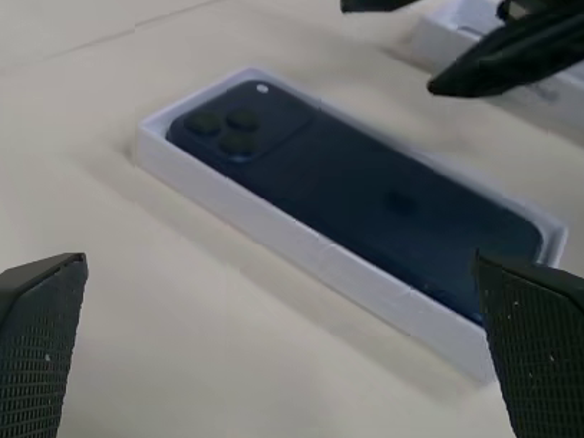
Hey, which is nearer the camera, pixel (362, 252) or pixel (548, 366)?
=> Pixel (548, 366).
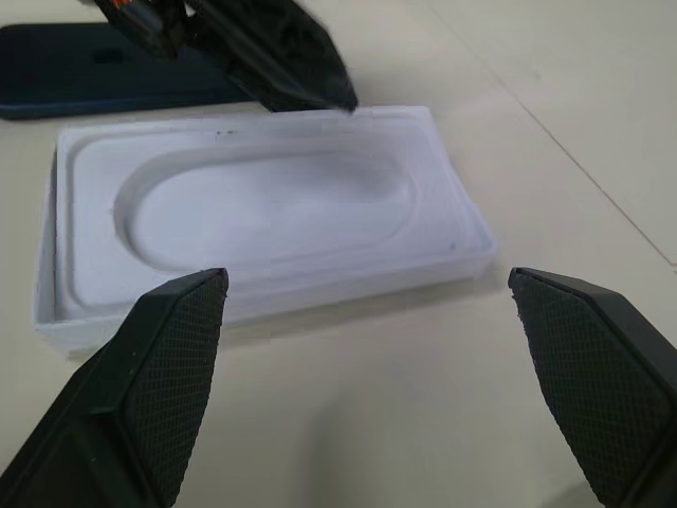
Hey, which is nearer the camera, pixel (193, 40) or pixel (425, 235)?
=> Pixel (193, 40).
